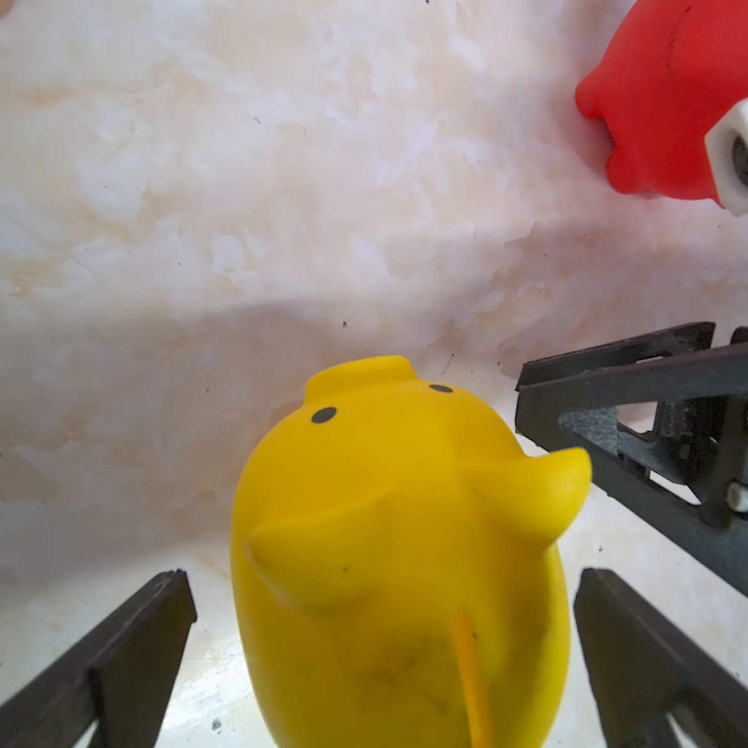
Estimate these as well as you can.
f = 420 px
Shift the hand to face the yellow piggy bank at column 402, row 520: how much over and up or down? Right 0.2 in, up 0.9 in.
